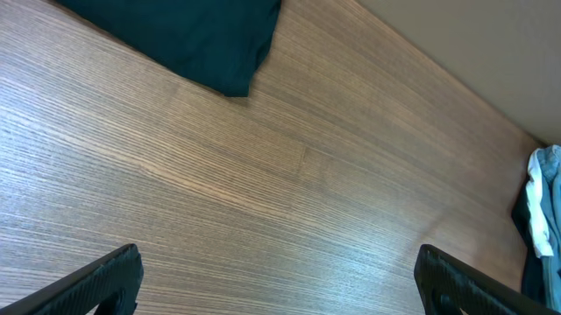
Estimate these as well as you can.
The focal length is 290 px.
Estimate the camera's range to the point at (531, 151). (Unit: inches) 25.7
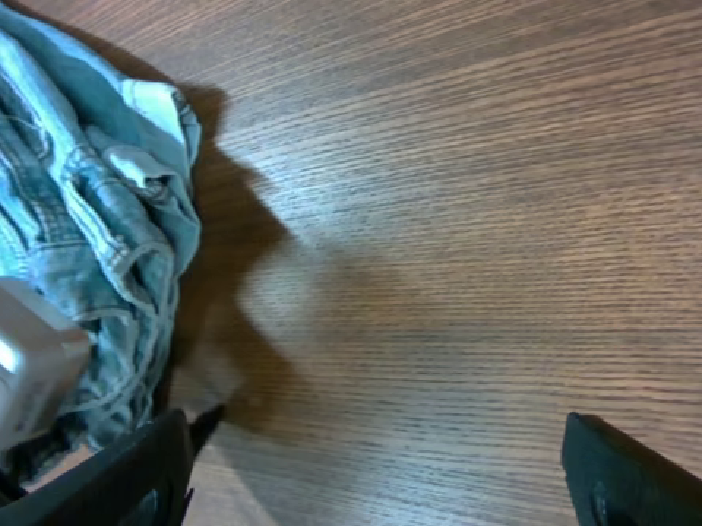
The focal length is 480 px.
Estimate the camera's range to the point at (63, 358). (Unit: inches) 6.5
